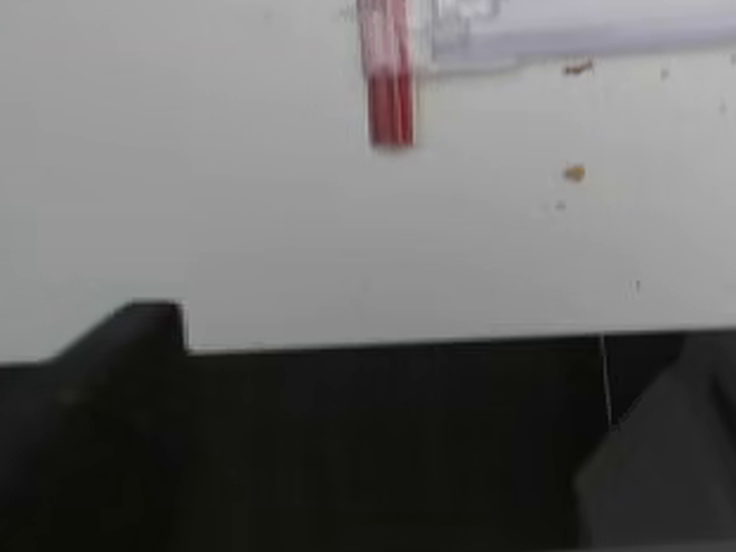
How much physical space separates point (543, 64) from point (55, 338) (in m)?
0.134

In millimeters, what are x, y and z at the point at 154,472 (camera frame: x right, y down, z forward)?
(-20, 18, 116)

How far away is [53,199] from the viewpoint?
0.287 metres

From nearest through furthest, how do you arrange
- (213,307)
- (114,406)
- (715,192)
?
(114,406)
(715,192)
(213,307)

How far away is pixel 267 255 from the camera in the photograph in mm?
280

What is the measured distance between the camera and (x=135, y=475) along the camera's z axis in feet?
0.364

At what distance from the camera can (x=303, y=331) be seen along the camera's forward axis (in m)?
0.282

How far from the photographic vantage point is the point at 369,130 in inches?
10.70

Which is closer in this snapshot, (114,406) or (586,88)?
(114,406)

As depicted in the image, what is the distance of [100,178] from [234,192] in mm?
32

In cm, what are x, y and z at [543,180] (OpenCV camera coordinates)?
(4.1, -2.2, 26.7)

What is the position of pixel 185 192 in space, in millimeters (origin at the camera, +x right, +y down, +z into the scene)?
(-43, -20, 281)

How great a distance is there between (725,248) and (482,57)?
0.236 ft

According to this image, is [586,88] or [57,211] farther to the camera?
[57,211]

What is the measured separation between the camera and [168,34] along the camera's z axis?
276 millimetres

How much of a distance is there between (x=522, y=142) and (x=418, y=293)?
4.3 centimetres

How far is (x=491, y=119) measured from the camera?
0.267 metres

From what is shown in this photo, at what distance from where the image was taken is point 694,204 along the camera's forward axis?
26.2 cm

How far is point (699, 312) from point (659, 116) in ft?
0.153

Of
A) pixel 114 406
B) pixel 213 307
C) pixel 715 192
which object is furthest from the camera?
pixel 213 307

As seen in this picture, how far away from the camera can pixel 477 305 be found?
27.4 cm

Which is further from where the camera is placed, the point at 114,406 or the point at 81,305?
the point at 81,305
